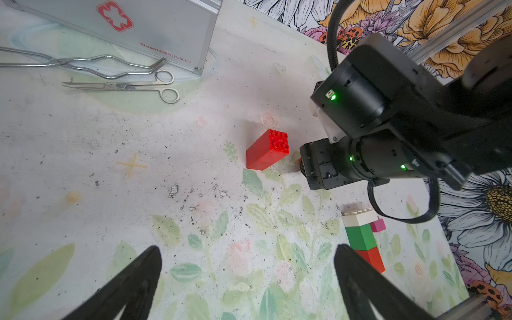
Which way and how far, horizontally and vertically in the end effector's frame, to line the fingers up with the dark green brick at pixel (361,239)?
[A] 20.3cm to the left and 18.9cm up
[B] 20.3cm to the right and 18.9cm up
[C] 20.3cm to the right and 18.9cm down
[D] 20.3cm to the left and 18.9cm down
C
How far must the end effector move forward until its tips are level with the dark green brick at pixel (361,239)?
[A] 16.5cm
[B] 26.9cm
A
